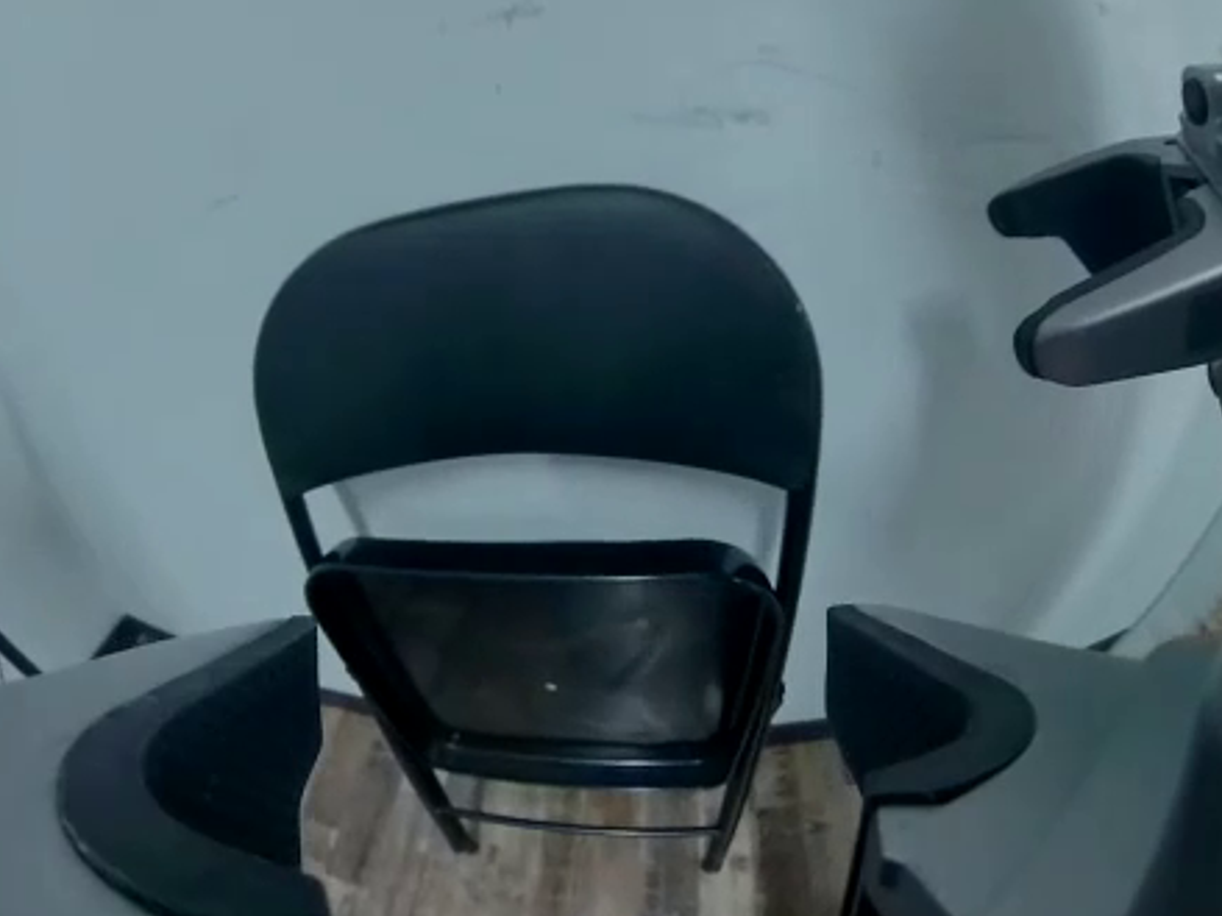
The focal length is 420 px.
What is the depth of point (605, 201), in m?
0.245
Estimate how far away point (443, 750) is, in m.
0.492
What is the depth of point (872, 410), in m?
0.318
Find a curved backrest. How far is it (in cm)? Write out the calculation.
Position in the image: (594, 321)
Edges: (533, 194), (538, 453)
Size in the image = √((538 − 533)² + (453 − 194)²) = 259 px
True size ≈ 17.6 cm
Distance = focal length × true size / size in the image = 420 × 17.6 / 259 = 28.5 cm
